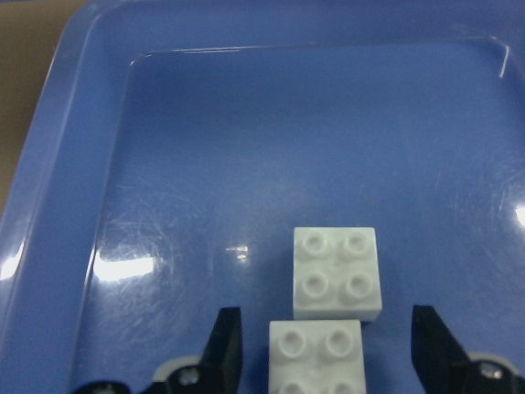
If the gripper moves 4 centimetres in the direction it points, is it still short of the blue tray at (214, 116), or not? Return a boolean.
true
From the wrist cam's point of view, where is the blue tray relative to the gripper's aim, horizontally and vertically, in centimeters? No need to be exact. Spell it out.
left five centimetres; up eight centimetres
